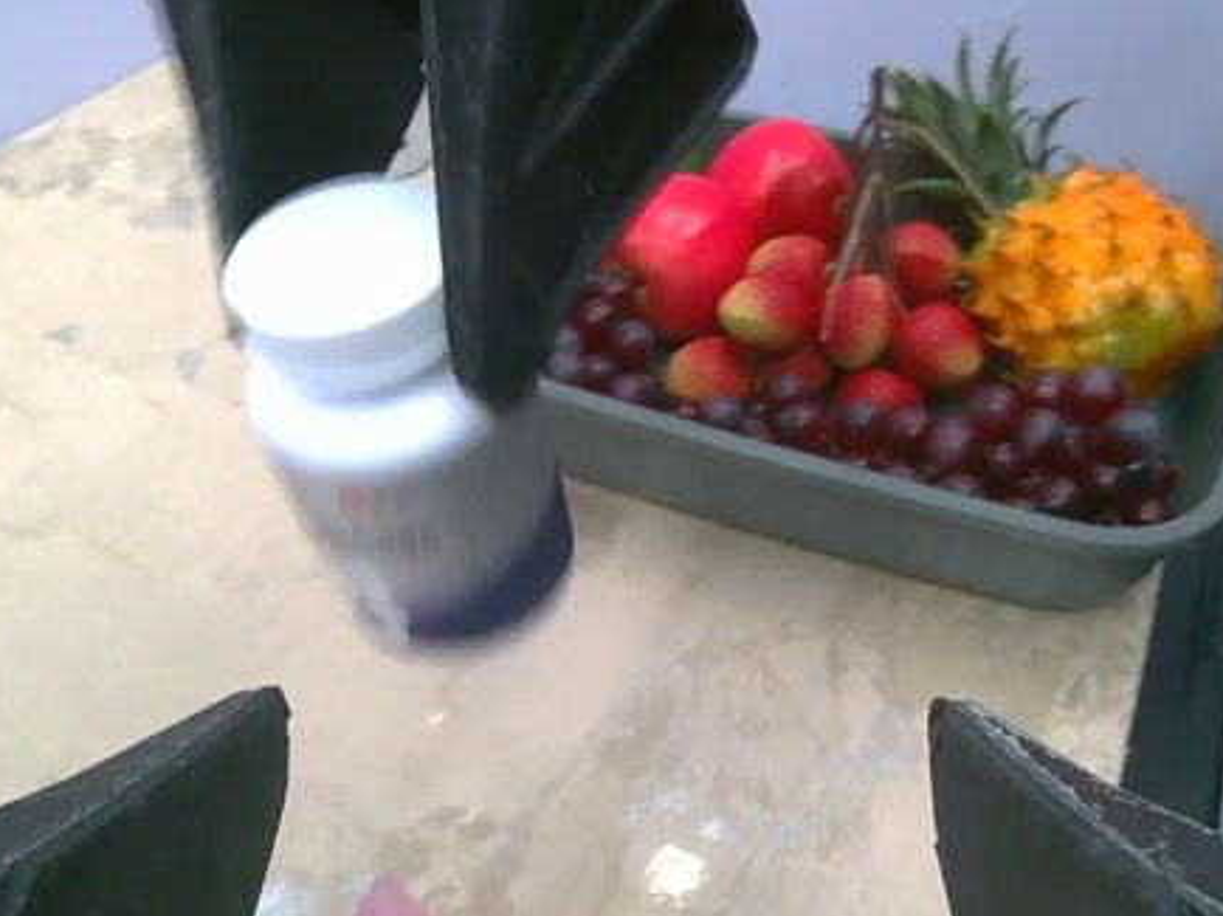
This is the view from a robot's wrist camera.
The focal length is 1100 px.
Where would the white cap at (336, 277) land, top or bottom, once the image is given a quarter-turn clockwise?

top

When the fruit tray at (891, 520) is dragged toward the photo's centre, which side of it trails, right or left?

right

